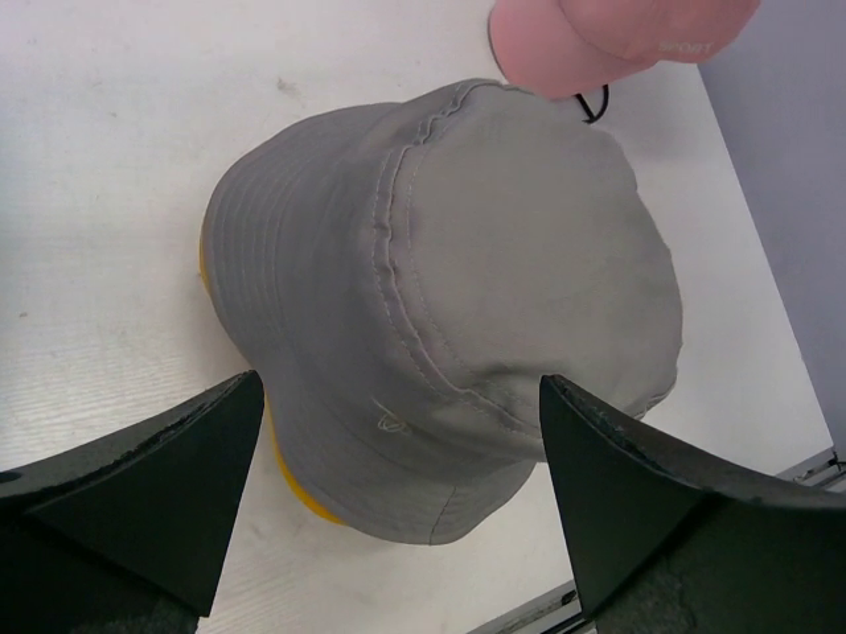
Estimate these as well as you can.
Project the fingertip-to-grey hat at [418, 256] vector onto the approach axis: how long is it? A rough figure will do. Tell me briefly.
That'd be 4 centimetres.
